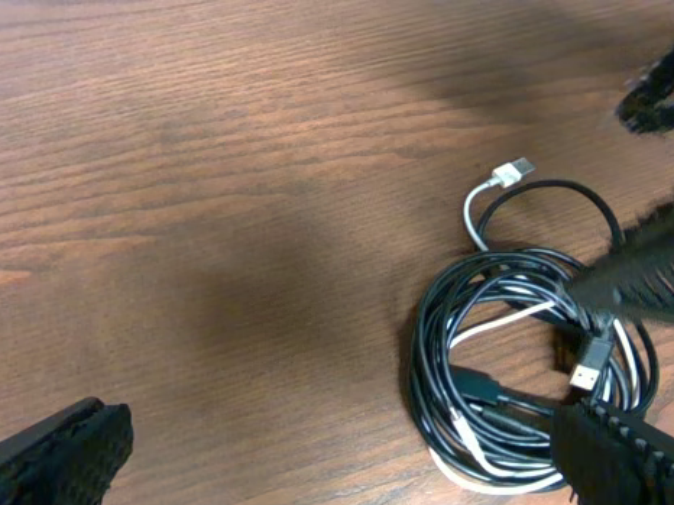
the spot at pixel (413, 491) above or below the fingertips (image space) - below
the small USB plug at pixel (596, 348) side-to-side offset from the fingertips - right: 14 centimetres
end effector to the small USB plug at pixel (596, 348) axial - 14 centimetres
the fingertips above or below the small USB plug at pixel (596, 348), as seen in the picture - below
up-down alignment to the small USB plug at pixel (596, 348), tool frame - down: 8 centimetres
